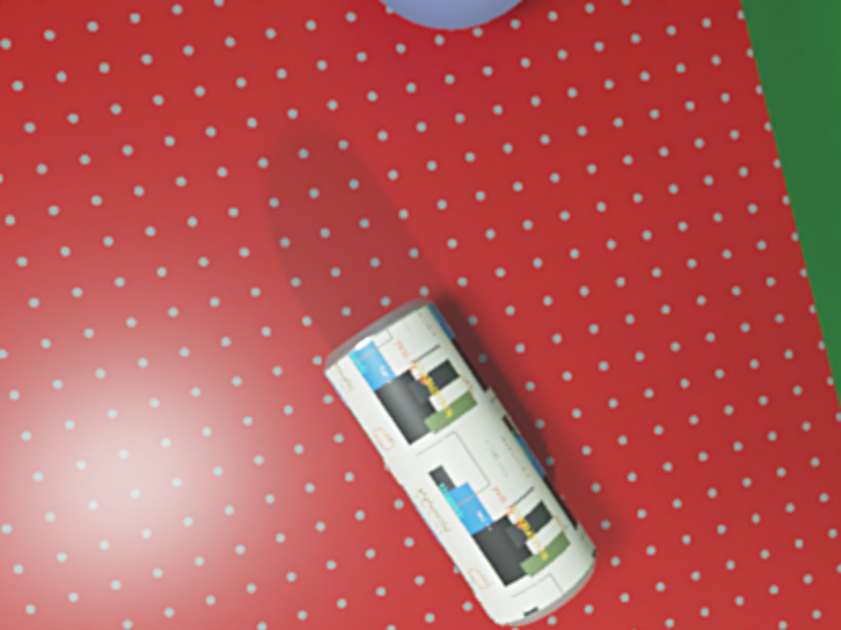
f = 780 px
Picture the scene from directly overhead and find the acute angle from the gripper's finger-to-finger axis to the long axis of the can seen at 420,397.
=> 57°.
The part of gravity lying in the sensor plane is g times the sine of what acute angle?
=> 5°.
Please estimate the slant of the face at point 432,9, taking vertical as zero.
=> 8°.
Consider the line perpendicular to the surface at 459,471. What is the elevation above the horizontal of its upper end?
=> 82°.
